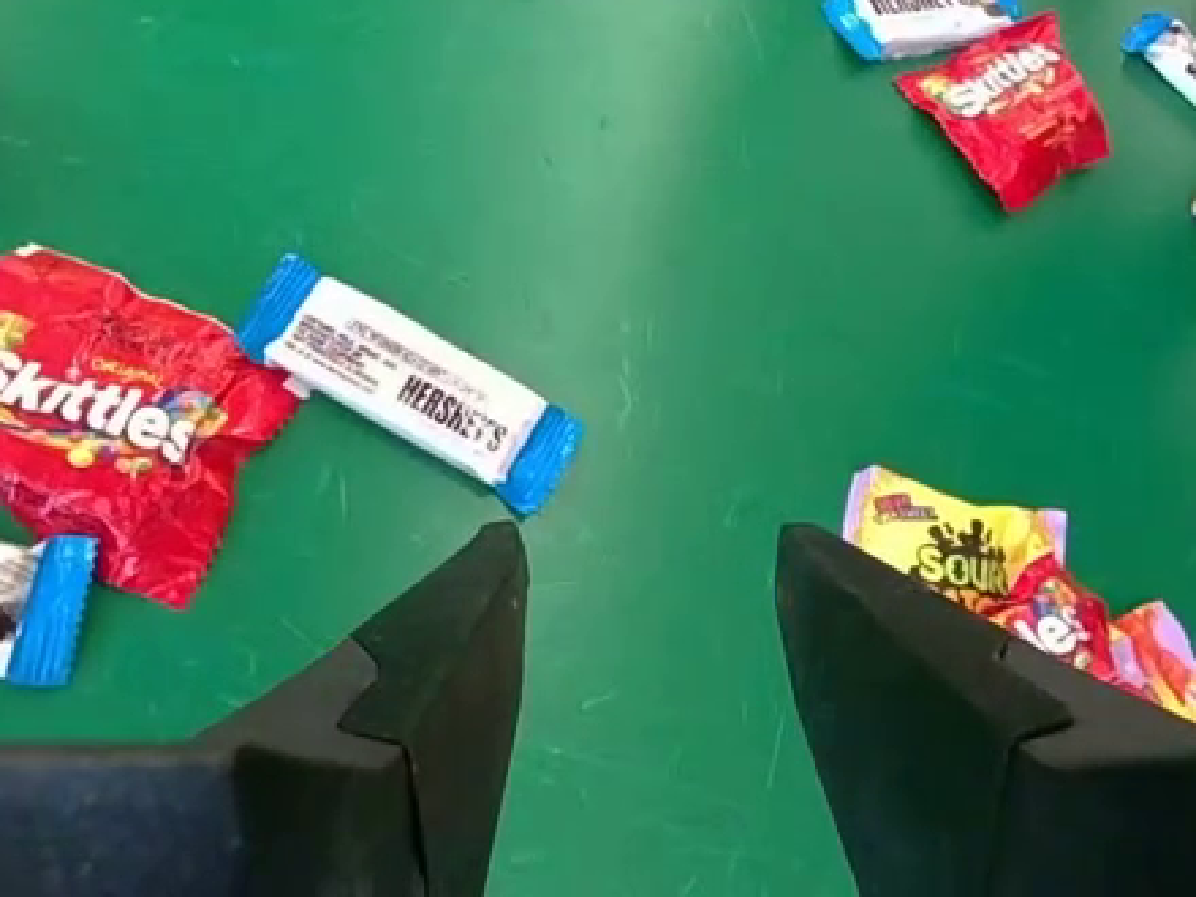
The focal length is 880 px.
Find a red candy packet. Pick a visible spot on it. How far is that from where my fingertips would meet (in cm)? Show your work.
Where the fingertips would meet: at (663, 569), depth: about 11.0 cm
Red candy packet: at (91, 398), depth: about 21.5 cm
Forward = object depth - fingertip depth = 21.5 - 11.0 = 10.5 cm
Right of the fingertips: about -13.1 cm
Down from the fingertips: about -2.3 cm
Total distance = sqrt(forward^2 + right^2 + down^2) = sqrt(10.5^2 + (-13.1)^2 + (-2.3)^2) = 16.9 cm
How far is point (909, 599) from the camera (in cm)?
8.3
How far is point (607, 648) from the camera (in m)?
0.235
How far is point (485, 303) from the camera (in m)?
0.263
